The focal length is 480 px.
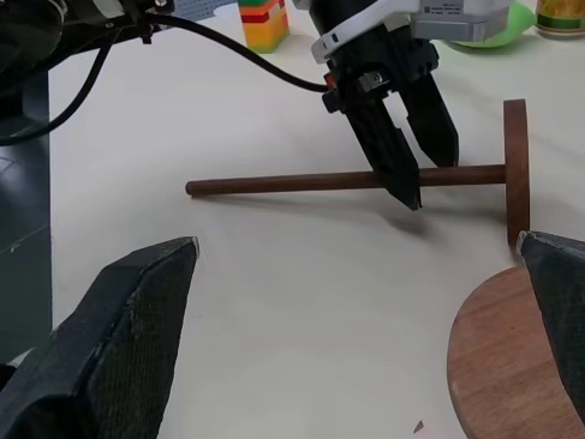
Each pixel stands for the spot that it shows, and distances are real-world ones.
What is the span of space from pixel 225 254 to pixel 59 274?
0.123 m

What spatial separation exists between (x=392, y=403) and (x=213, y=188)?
21.3 cm

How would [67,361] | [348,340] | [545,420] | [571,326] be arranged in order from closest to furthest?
[67,361], [571,326], [545,420], [348,340]

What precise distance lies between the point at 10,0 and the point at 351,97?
17.8 cm

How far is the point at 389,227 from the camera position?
0.325 m

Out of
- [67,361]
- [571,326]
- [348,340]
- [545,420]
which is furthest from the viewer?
[348,340]

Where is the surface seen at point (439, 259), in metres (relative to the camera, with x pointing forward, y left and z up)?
(0.299, -0.093, -0.025)

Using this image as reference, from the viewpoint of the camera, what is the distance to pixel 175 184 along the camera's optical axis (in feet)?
1.324

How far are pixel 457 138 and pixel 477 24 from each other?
0.337ft

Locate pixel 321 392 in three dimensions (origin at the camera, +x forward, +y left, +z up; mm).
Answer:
(249, -15, -90)

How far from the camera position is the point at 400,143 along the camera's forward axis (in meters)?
0.284

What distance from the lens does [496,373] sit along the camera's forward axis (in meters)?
0.231

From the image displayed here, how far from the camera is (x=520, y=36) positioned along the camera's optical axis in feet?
1.698

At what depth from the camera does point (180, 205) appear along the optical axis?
0.382 m

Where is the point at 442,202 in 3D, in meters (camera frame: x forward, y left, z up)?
(0.334, -0.107, 0.013)

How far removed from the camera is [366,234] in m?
0.324

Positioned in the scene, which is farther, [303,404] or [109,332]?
[303,404]

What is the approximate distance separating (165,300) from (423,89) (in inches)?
10.44

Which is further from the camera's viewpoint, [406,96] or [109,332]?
[406,96]

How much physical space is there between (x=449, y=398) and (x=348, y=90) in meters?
0.179

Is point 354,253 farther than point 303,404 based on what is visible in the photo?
Yes

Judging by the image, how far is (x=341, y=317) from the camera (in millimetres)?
281

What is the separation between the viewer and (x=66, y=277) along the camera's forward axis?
0.343 m
